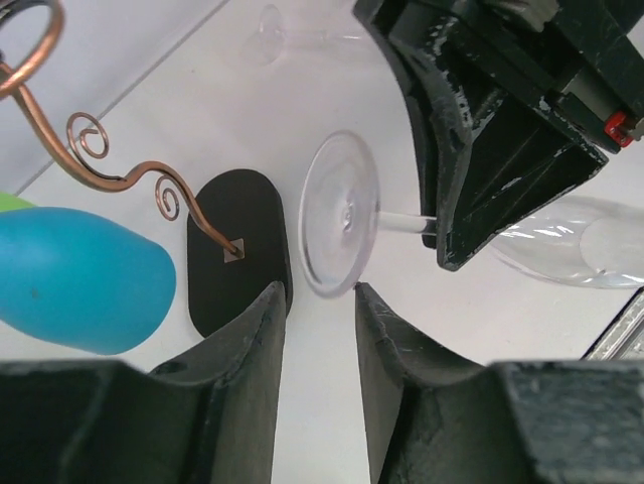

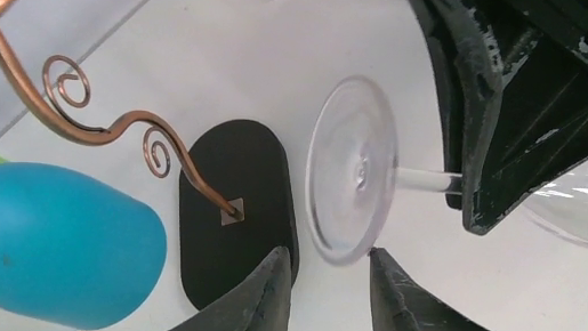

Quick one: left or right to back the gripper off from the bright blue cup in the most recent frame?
Right

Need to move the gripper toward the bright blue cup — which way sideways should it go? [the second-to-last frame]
Left

